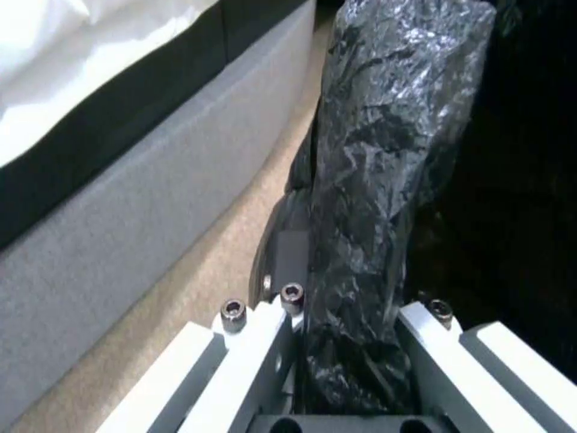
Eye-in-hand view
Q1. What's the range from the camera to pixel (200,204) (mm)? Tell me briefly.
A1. I'd say 503 mm.

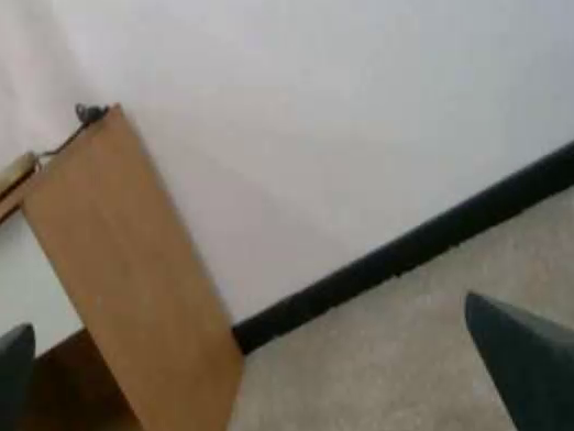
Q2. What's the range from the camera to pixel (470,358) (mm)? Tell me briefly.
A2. I'd say 722 mm.

